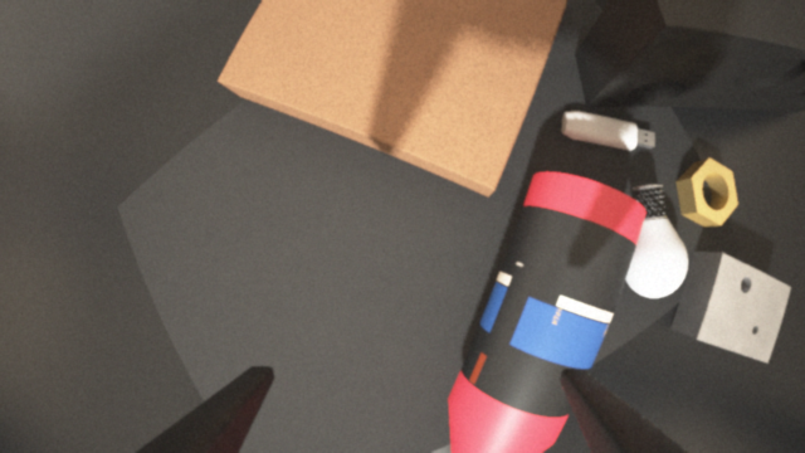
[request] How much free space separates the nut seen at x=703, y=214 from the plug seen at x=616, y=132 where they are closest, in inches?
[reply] 1
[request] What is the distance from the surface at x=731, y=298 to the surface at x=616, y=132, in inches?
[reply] 4
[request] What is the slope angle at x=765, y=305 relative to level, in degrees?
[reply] 0
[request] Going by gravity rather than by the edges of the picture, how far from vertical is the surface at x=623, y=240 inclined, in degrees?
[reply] 63
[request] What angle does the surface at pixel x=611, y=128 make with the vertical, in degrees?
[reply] 90
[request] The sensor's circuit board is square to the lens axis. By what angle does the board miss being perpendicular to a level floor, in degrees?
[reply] 83
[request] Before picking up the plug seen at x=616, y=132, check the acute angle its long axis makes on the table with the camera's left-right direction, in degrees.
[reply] 8
